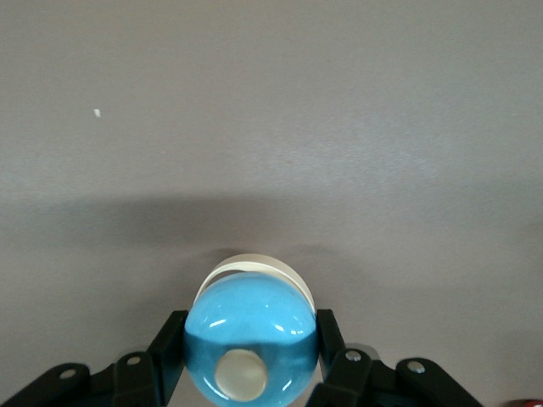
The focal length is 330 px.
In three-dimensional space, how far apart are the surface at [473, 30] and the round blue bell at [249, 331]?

21.0 centimeters

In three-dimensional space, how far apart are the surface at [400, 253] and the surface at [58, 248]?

20.6 centimeters

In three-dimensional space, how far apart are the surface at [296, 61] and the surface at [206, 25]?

5.7 centimeters

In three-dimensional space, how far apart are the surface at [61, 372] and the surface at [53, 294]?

11.7 centimeters

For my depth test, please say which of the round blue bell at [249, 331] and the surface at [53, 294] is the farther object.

the surface at [53, 294]

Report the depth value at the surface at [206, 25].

19.2 centimeters

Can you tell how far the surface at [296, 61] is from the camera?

19.3 centimeters

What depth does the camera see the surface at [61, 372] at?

10.2 centimeters

